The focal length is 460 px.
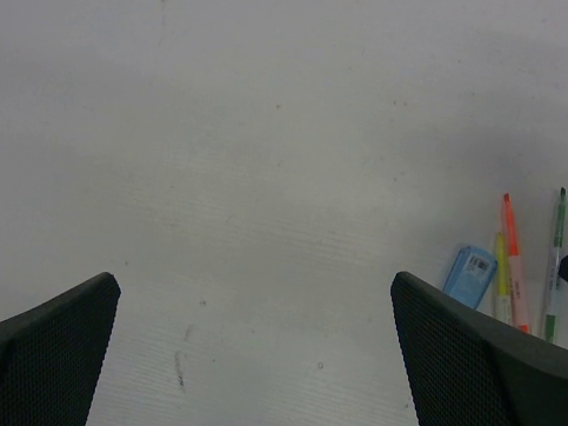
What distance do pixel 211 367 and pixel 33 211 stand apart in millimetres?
171

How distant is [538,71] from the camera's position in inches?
13.95

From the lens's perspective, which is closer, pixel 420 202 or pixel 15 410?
pixel 15 410

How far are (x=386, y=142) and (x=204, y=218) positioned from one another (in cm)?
14.5

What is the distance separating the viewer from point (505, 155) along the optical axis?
1.123 ft

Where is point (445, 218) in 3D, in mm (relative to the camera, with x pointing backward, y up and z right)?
(-333, -4, 116)

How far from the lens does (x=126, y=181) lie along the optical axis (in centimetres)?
33.3

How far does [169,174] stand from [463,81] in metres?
0.231

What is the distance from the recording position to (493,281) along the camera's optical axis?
325 millimetres

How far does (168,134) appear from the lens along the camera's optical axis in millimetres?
340

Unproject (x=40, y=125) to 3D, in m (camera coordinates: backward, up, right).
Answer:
(-0.339, 0.065, -0.182)

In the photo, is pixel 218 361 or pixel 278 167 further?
pixel 278 167

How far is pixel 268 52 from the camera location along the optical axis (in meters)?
0.352

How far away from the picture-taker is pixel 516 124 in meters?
0.347

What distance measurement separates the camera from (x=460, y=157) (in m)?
0.341

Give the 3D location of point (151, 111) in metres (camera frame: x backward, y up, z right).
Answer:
(-0.342, 0.076, -0.099)

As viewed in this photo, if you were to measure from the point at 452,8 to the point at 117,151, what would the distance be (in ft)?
0.914

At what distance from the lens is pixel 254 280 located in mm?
323

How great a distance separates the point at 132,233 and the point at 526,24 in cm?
33.9

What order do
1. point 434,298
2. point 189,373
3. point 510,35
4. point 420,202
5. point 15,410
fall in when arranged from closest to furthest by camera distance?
1. point 15,410
2. point 434,298
3. point 189,373
4. point 420,202
5. point 510,35

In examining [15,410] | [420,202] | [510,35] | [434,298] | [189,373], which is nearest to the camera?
[15,410]

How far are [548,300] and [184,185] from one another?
273 millimetres

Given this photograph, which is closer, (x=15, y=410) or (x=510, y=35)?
(x=15, y=410)
